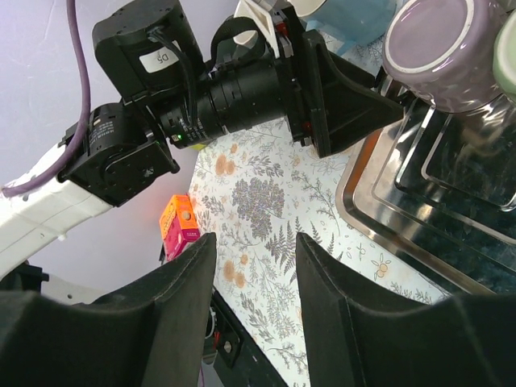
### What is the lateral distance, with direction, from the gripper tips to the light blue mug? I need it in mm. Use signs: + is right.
109

